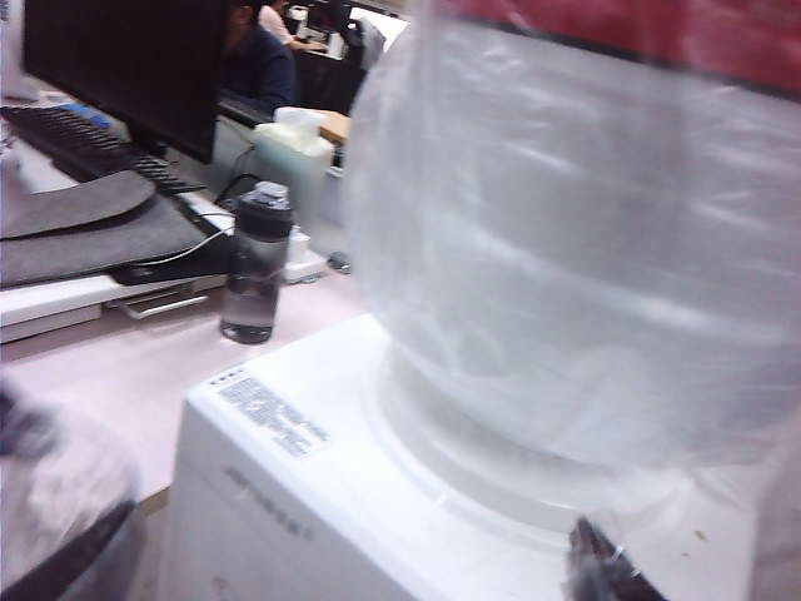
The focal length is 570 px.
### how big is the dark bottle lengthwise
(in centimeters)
It measures roughly 21.2 centimeters.

